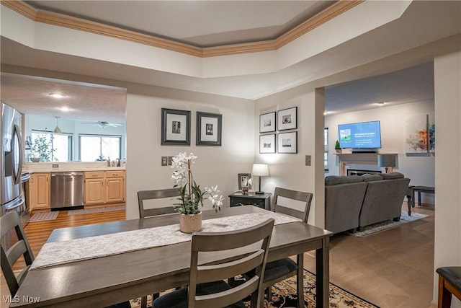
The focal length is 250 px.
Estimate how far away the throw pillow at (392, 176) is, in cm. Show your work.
Endpoints: (382, 176), (403, 174)
True span ≈ 36.1 cm
Span in the image = √((403 - 382)² + (176 - 174)²) = 21 px
Depth = focal length · true span / span in the image = 250 · 36.1 / 21 = 429.8 cm
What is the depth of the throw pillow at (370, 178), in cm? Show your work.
Endpoints: (360, 177), (381, 175)
True span ≈ 32.5 cm
Span in the image = √((381 - 360)² + (177 - 175)²) = 21 px
Depth = focal length · true span / span in the image = 250 · 32.5 / 21 = 386.9 cm
